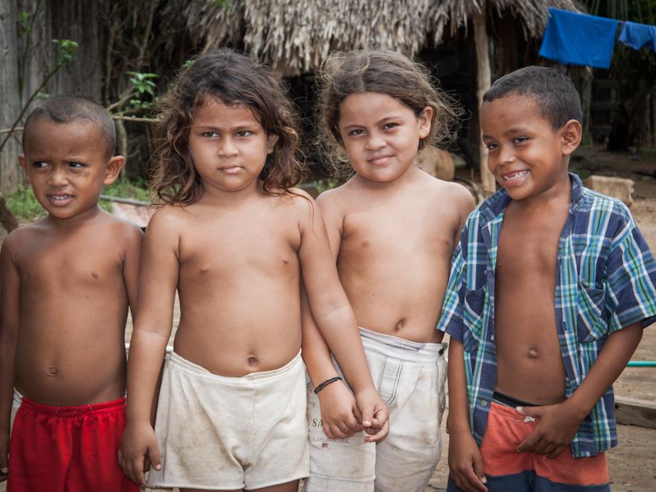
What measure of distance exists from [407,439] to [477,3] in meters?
7.20

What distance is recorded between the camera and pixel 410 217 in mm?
2216

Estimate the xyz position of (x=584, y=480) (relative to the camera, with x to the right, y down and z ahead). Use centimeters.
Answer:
(64, 58, 192)

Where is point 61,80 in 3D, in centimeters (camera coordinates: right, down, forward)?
(-286, -178, 830)

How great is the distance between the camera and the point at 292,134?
2.17 meters

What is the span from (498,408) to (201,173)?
992 millimetres

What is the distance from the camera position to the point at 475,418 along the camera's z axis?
2.03 metres

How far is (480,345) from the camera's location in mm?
2041

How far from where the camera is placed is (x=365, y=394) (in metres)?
2.01

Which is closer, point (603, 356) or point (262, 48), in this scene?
point (603, 356)

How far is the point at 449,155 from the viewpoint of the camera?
987 cm

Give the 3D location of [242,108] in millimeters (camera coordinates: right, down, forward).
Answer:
(-225, -362, 2036)

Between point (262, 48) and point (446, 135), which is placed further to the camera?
point (262, 48)

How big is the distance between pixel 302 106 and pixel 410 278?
1030 centimetres

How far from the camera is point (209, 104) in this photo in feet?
6.67

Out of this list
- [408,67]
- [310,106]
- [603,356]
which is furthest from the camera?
[310,106]

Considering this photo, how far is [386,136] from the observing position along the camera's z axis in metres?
2.18

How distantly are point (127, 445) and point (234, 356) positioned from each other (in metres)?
0.35

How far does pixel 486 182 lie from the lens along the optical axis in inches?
355

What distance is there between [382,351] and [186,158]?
756 mm

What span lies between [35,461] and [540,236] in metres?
1.45

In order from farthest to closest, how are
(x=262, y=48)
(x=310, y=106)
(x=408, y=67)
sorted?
(x=310, y=106) → (x=262, y=48) → (x=408, y=67)

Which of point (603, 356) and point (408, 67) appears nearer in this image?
point (603, 356)
